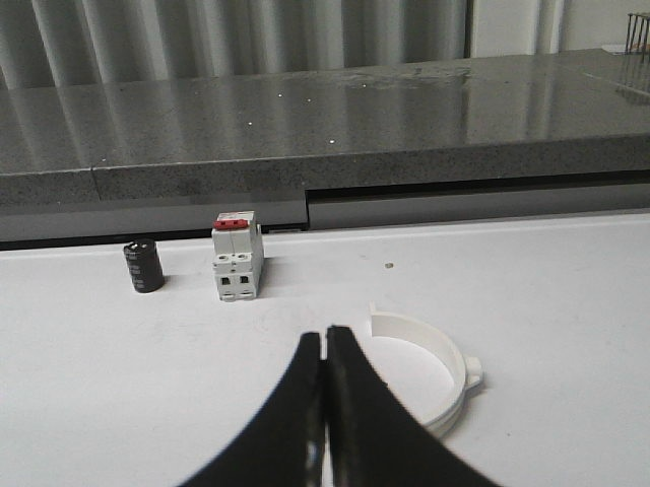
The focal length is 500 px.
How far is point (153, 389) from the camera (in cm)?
37.5
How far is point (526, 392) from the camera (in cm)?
34.5
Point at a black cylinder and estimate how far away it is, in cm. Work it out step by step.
Pixel: (140, 253)
Endpoints: (137, 239), (150, 292)
Size in pixels = √((150 − 137)² + (292 − 239)²) = 55 px
Physical size ≈ 5.3 cm
Distance from the camera = focal length × physical size / size in pixels = 500 × 5.3 / 55 = 48.2 cm
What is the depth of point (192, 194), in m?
0.554
